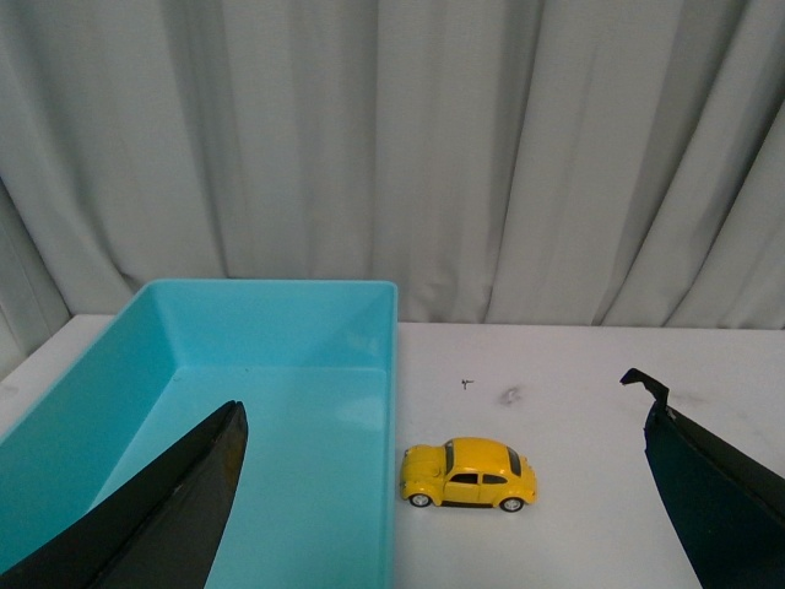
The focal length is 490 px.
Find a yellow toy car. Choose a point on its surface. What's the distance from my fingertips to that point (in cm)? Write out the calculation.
Where the fingertips would meet: pixel (435, 404), depth ≈ 10.2 cm
Yellow toy car: pixel (470, 471), depth ≈ 36.2 cm
Forward = object depth - fingertip depth = 36.2 - 10.2 = 26.0 cm
Right of the fingertips ≈ 4.9 cm
Down from the fingertips ≈ 10.5 cm
Straight-line distance = sqrt(forward^2 + right^2 + down^2) = sqrt(26.0^2 + 4.9^2 + 10.5^2) = 28.5 cm
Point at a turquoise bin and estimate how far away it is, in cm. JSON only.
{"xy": [309, 536], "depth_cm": 35.5}
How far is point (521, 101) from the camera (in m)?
0.453
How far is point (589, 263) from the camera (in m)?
0.536
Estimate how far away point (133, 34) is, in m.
0.400
